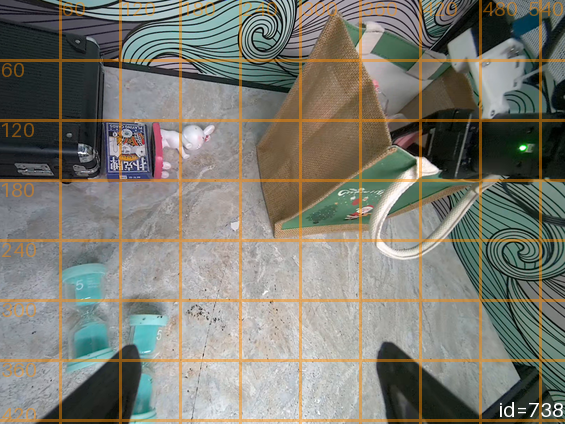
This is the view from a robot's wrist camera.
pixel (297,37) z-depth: 53 centimeters.
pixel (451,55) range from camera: 29 centimeters.
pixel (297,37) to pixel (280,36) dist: 4 centimeters.
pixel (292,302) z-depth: 38 centimeters.
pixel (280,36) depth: 52 centimeters.
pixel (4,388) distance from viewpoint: 20 centimeters.
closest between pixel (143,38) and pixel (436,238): Pixel (436,238).
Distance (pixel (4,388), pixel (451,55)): 57 centimeters.
